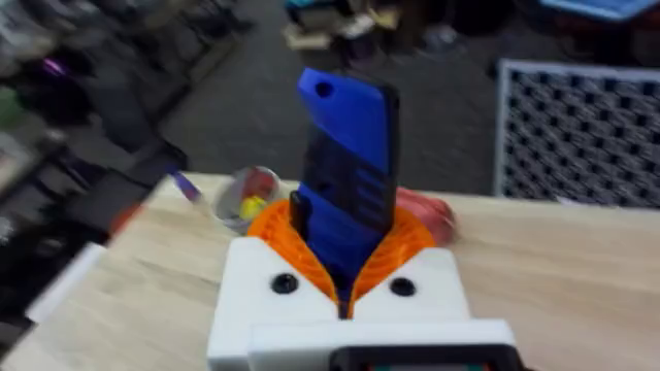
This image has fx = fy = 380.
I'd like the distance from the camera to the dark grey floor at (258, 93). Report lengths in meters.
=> 3.58 meters.
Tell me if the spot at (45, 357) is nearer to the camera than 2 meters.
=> Yes.
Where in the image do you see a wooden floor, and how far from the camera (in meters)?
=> Not in view.
